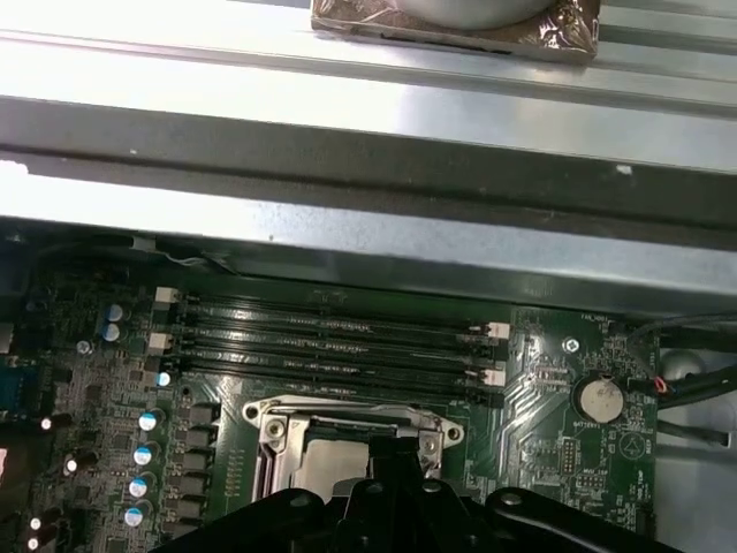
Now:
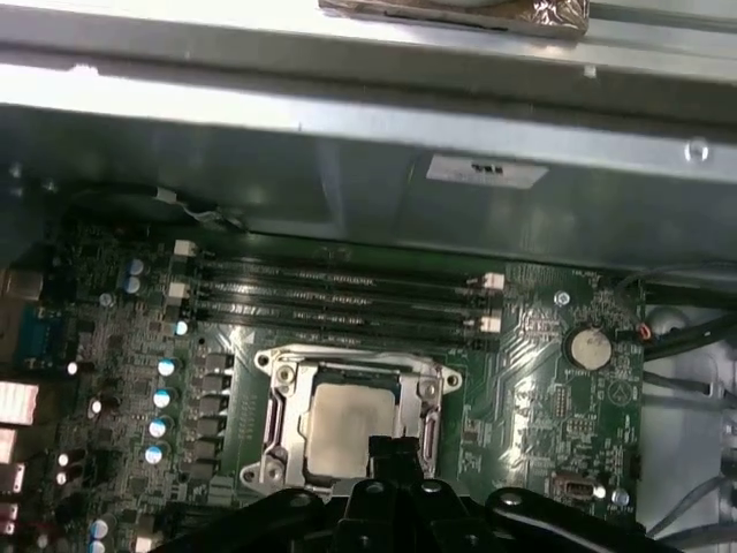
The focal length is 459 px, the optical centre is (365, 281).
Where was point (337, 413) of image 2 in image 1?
[331, 470]
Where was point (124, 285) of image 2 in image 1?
[103, 332]
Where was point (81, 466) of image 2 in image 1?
[56, 527]
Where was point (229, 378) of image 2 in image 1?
[215, 431]
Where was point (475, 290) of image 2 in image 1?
[477, 337]
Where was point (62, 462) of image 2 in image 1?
[35, 526]
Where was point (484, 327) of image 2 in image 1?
[487, 380]
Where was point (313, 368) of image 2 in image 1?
[305, 421]
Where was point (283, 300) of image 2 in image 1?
[273, 347]
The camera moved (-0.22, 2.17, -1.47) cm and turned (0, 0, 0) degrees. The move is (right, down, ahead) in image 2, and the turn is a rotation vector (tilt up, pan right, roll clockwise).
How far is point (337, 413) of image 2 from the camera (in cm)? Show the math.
Same point in image 1: (331, 470)
Lens distortion: small
Without the rotation = (331, 470) rotated by (0, 0, 0) degrees = (331, 470)
Parallax in y = 470 - 413 = 57 px
Pixels from centre = 470 - 281 = 189 px
Depth = (focal length * move down - pixels from centre * move ahead) / parallax = (459 * 2.17 - 189 * (-1.47)) / 57 = (996.03 - (-277.83)) / 57 = 1273.86 / 57 = 22.3 cm
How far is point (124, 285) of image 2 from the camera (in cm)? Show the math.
Same point in image 1: (103, 332)
Lens distortion: small
Without the rotation = (103, 332) rotated by (0, 0, 0) degrees = (103, 332)
Parallax in y = 332 - 285 = 47 px
Pixels from centre = 332 - 281 = 51 px
Depth = (focal length * move down - pixels from centre * move ahead) / parallax = (459 * 2.17 - 51 * (-1.47)) / 47 = (996.03 - (-74.97)) / 47 = 1071 / 47 = 22.8 cm
